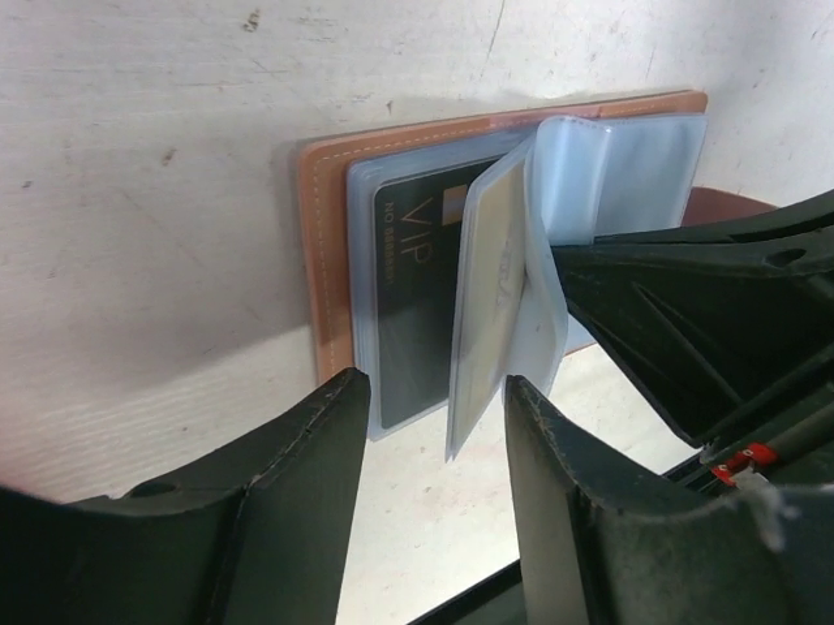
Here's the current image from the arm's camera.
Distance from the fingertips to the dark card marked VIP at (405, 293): 3.5 cm.
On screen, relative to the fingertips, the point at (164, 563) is lower.
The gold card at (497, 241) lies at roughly 16.6 cm from the camera.
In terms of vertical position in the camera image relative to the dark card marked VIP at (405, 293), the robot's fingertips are further down.
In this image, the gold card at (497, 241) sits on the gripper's right.
